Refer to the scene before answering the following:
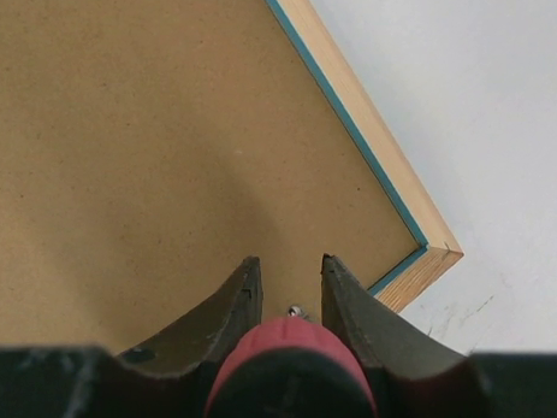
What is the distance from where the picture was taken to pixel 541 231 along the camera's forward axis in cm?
27.3

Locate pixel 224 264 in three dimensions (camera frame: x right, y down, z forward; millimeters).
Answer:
(-24, 25, 214)

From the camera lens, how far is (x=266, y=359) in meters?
0.066

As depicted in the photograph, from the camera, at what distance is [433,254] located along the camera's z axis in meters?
0.242

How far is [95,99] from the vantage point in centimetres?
20.5

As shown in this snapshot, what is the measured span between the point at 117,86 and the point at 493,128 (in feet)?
0.674

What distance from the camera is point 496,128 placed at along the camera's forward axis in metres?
0.270

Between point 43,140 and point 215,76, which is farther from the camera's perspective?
point 215,76

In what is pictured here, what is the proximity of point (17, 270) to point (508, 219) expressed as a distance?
0.251m

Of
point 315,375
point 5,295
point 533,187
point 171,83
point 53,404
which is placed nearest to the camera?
point 53,404

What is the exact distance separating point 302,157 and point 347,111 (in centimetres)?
3.1

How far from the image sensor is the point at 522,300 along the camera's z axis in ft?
0.870

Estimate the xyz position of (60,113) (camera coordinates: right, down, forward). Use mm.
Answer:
(-92, -40, 201)

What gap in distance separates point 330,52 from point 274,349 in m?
0.188

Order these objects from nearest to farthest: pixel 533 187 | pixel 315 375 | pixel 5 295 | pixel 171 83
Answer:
pixel 315 375 → pixel 5 295 → pixel 171 83 → pixel 533 187

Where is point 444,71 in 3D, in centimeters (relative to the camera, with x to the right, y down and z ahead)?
(9.4, -7.8, 26.3)

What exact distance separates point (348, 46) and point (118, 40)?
0.374 ft

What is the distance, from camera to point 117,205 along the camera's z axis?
0.669 ft

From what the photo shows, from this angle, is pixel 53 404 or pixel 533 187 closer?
pixel 53 404

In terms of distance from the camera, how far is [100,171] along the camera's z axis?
203mm

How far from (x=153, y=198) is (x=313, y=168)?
77 millimetres

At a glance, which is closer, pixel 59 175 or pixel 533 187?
pixel 59 175

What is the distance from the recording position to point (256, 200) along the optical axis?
0.220m
